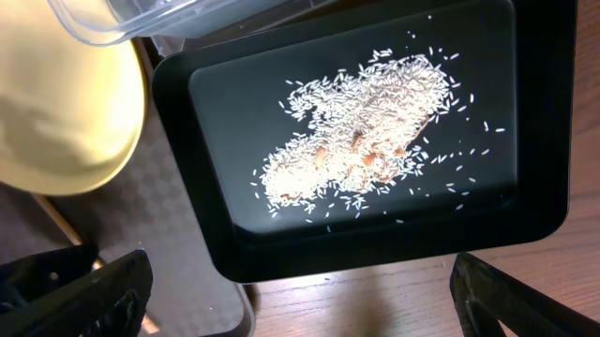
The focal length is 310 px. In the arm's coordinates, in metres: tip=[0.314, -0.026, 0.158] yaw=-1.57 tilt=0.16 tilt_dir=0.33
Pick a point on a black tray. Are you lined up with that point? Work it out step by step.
Black tray: at (219, 87)
Where the gripper would land: (308, 154)
Offset right in the picture ~ -0.071 m
Offset up in the picture ~ 0.054 m
Picture right, in the arm's axes = (cos(yaw), sin(yaw)) = (cos(-1.57), sin(-1.57)) = (0.001, -1.000)
Picture up, in the arm's axes = (-sin(yaw), cos(yaw)) = (1.000, 0.001)
Move = offset right * picture right + offset up * picture up = -0.071 * (0.001, -1.000) + 0.054 * (1.000, 0.001) = (0.054, 0.071) m
Target = tip + move = (0.314, -0.026) + (0.054, 0.071) = (0.368, 0.045) m
Length of the move = sqrt(0.054**2 + 0.071**2) = 0.089 m
Lined up (within 0.02 m)? 0.089 >= 0.02, so no
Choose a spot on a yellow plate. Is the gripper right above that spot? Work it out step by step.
Yellow plate: at (73, 88)
Where the gripper would land: (308, 154)
Offset right in the picture ~ -0.197 m
Offset up in the picture ~ 0.053 m
Picture right, in the arm's axes = (cos(yaw), sin(yaw)) = (cos(-1.57), sin(-1.57)) = (0.001, -1.000)
Picture up, in the arm's axes = (-sin(yaw), cos(yaw)) = (1.000, 0.001)
Move = offset right * picture right + offset up * picture up = -0.197 * (0.001, -1.000) + 0.053 * (1.000, 0.001) = (0.053, 0.197) m
Target = tip + move = (0.314, -0.026) + (0.053, 0.197) = (0.367, 0.171) m
Length of the move = sqrt(0.053**2 + 0.197**2) = 0.204 m
Lined up (within 0.02 m)? 0.204 >= 0.02, so no
